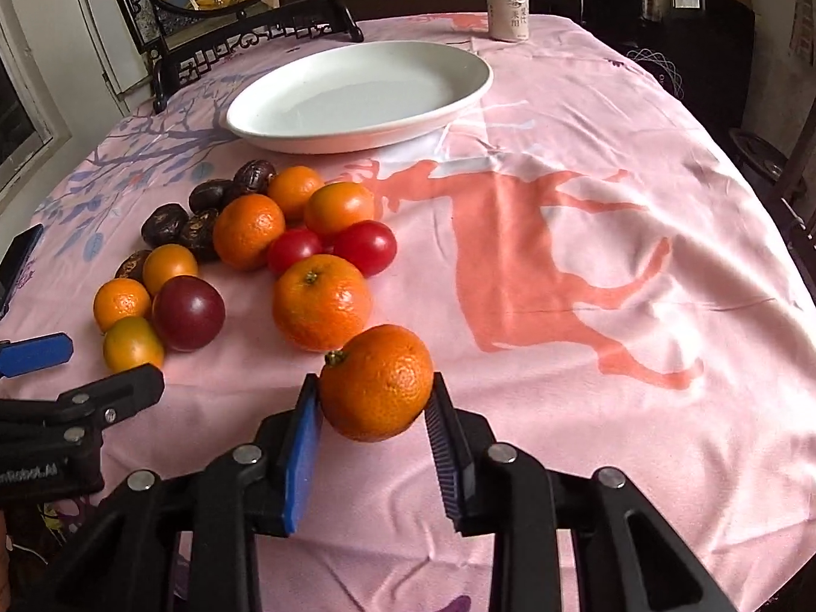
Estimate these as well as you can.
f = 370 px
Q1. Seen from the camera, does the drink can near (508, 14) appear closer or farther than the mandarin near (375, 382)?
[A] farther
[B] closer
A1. A

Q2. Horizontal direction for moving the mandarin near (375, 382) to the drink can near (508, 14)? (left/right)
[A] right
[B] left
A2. A

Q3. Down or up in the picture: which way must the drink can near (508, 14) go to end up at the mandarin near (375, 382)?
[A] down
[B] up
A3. A

